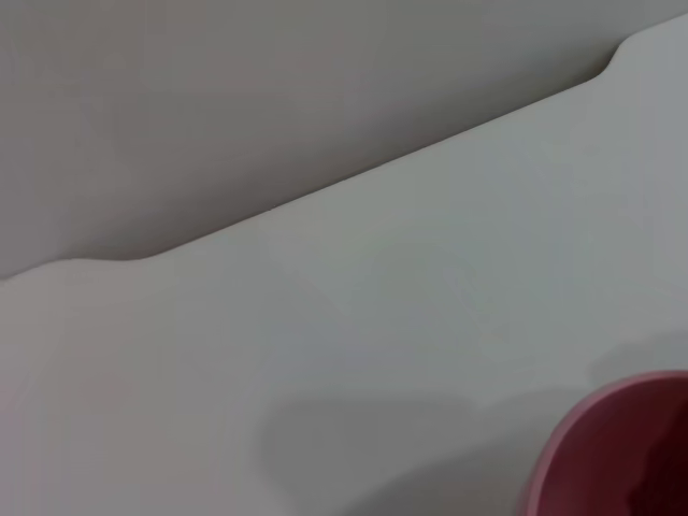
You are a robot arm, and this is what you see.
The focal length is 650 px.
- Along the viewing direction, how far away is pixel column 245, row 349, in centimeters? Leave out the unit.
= 34.3
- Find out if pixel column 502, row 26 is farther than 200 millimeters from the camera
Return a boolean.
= true
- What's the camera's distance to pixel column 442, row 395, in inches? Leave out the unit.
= 12.6
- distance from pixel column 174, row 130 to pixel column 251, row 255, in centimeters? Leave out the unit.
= 8.1
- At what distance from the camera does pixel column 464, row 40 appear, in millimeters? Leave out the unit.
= 402
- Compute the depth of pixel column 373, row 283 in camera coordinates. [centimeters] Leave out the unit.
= 36.2
